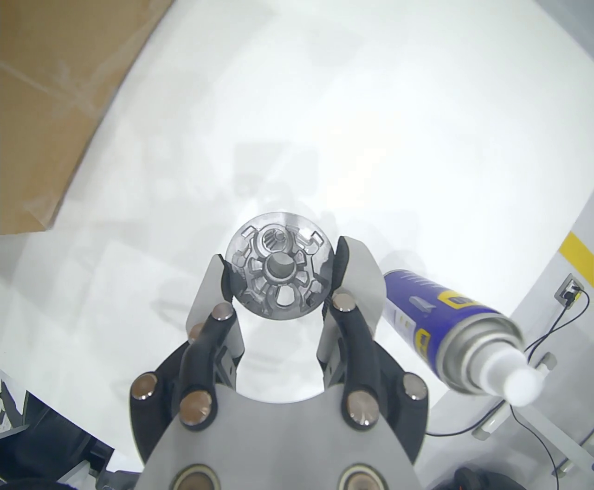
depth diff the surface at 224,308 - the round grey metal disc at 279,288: -2.3 centimeters
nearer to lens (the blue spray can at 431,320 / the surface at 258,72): The blue spray can at 431,320
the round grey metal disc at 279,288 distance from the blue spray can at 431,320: 8.3 centimeters
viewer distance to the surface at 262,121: 17.5 centimeters
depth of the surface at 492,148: 17.1 centimeters
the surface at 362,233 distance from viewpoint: 18.7 centimeters
